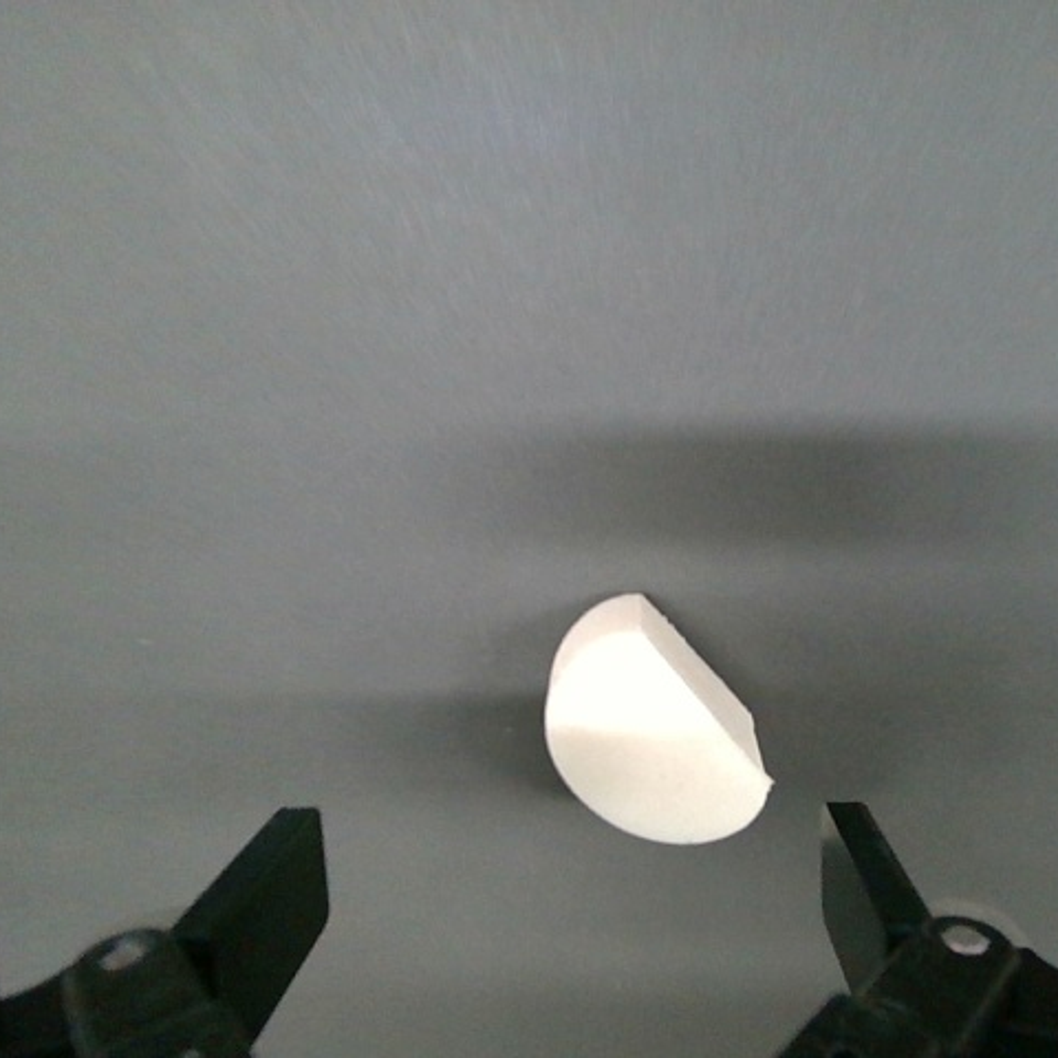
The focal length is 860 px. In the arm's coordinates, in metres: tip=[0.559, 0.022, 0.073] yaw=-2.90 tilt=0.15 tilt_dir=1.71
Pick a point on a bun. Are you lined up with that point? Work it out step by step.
Bun: at (655, 721)
Spot straight below the gripper: (590, 757)
Gap right in the image ≈ 0.015 m
Gap up in the image ≈ 0.009 m
Image right, in the arm's axes = (cos(yaw), sin(yaw)) = (cos(-2.90), sin(-2.90)) = (-0.971, -0.239)
Image up, in the arm's axes = (-sin(yaw), cos(yaw)) = (0.239, -0.971)
Move = gap right × image right + gap up × image up = 0.015 × (-0.971, -0.239) + 0.009 × (0.239, -0.971) = (-0.012, -0.012) m
Goal = tip + move = (0.559, 0.022) + (-0.012, -0.012) = (0.547, 0.010) m
Length of the move = √((-0.012)² + (-0.012)²) = 0.017 m
Lined up (within 0.02 m)? 0.017 < 0.02, so yes
